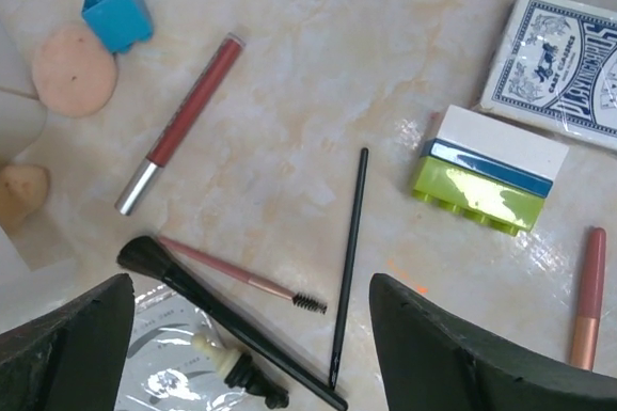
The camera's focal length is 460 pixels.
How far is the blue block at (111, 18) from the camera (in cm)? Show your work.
Actual size ~ 3.6 cm
Endpoints: (92, 30), (143, 1)
Size in the image = sqrt((143 - 92)**2 + (30 - 1)**2) = 59 px
Distance from the camera = focal length * actual size / size in the image = 460 * 3.6 / 59 = 28.1 cm
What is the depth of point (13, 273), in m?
0.225
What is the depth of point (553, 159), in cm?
23.4
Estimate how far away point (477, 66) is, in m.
0.266
